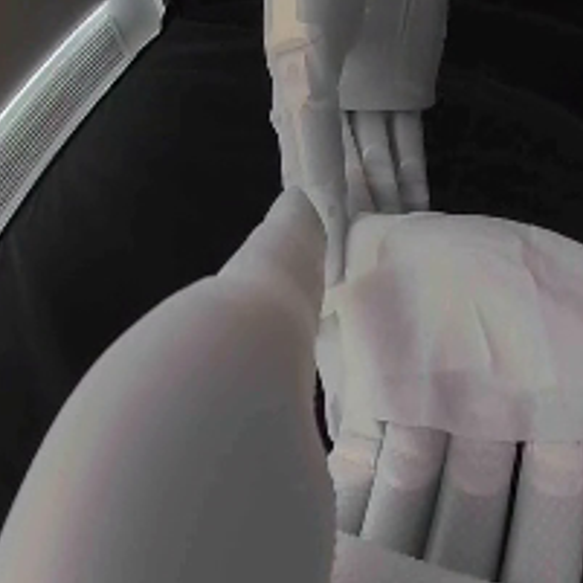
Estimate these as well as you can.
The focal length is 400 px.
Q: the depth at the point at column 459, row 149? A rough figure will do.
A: Its depth is about 73 cm.
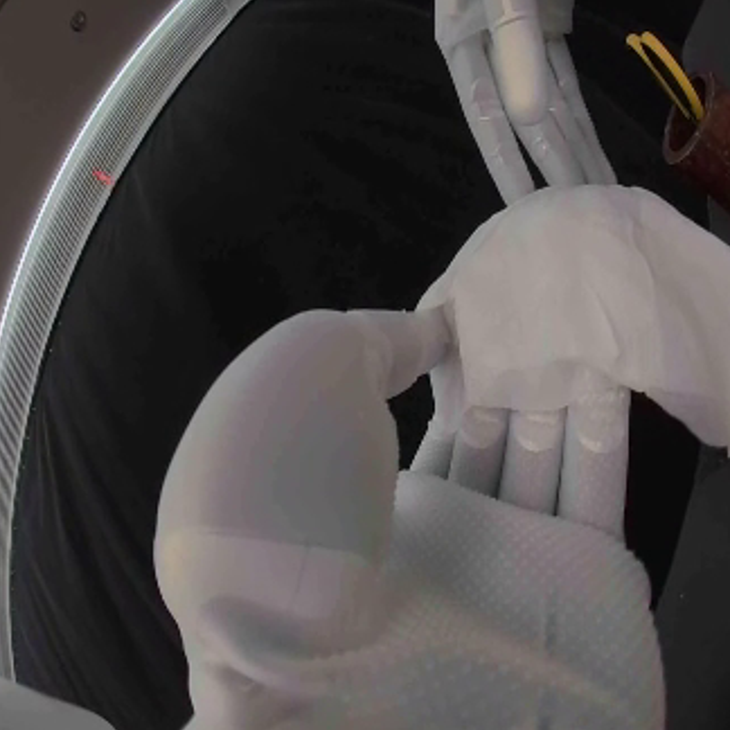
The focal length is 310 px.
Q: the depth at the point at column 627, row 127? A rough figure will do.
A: Its depth is about 46 cm.
